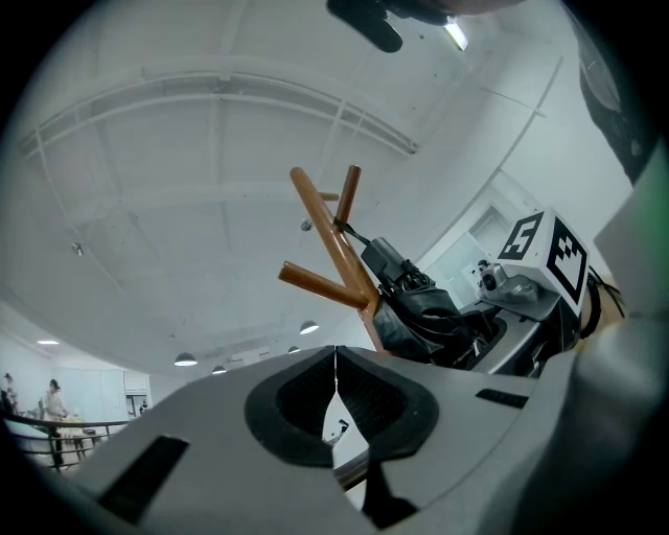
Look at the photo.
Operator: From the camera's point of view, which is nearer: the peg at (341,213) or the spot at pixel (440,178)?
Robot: the peg at (341,213)
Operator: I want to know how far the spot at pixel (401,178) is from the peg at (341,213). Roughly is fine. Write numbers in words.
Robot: two hundred ninety-five centimetres
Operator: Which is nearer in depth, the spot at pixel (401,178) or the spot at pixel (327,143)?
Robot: the spot at pixel (327,143)
